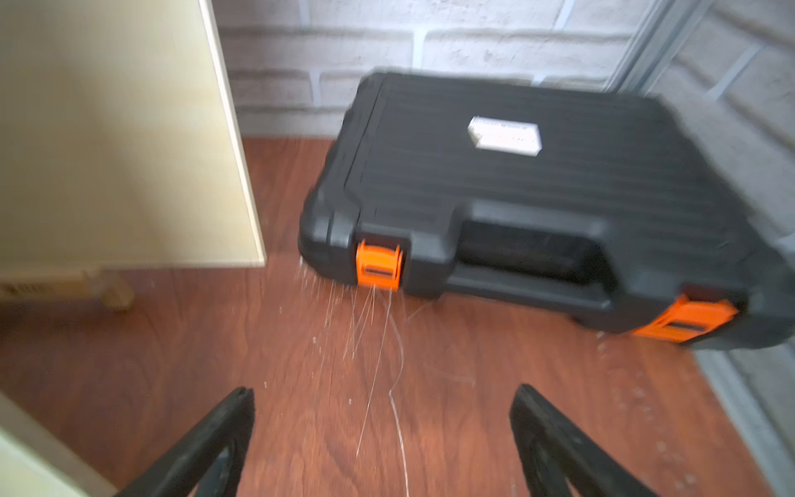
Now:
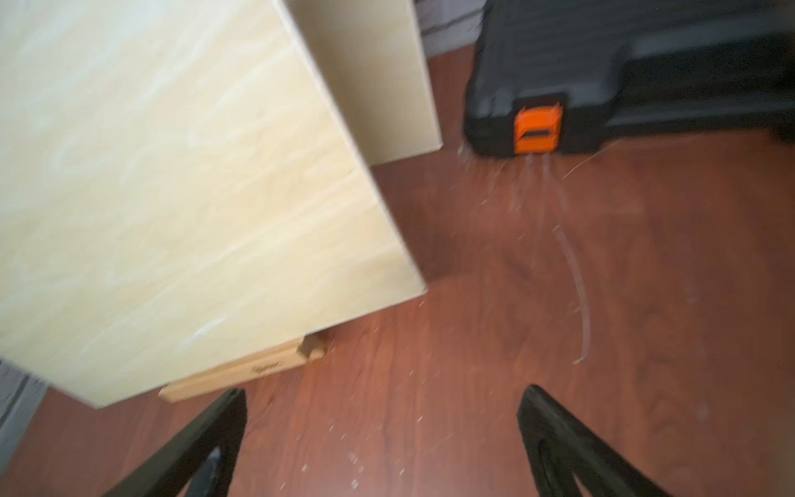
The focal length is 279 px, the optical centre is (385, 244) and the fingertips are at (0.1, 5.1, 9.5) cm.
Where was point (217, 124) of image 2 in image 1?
out of view
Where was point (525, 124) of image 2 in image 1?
[364, 260]
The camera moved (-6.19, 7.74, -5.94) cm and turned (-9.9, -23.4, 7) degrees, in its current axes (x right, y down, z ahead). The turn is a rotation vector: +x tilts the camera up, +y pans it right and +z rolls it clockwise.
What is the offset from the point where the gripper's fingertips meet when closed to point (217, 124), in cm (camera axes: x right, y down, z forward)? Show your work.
Same point in image 1: out of view, so can't triangulate
Depth ≈ 15.2 cm
Right of the camera ≈ -9.1 cm
Down from the camera ≈ -6.1 cm
Offset = (right, down, depth) - fingertips = (-9.1, -6.1, 15.2) - (0.1, 5.1, 9.5) = (-9.2, -11.2, 5.7) cm
Between the fingers? no
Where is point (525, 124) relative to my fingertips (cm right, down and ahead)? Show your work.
Same point in image 1: (364, 260)
Lens distortion: small, but non-square pixels can throw off triangulation
Depth ≈ 26.7 cm
Right of the camera ≈ 13.5 cm
Down from the camera ≈ -10.8 cm
Offset = (right, down, depth) - fingertips = (13.5, -10.8, 26.7) - (0.1, 5.1, 9.5) = (13.4, -15.9, 17.2) cm
Between the fingers? no
